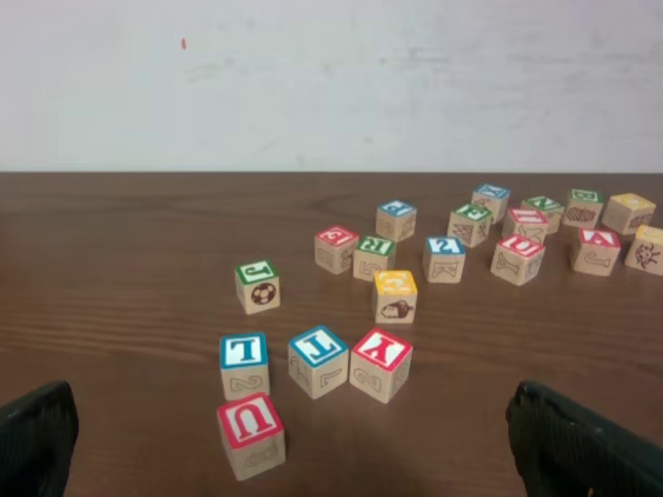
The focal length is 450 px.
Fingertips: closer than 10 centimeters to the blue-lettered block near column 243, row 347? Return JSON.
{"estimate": false}

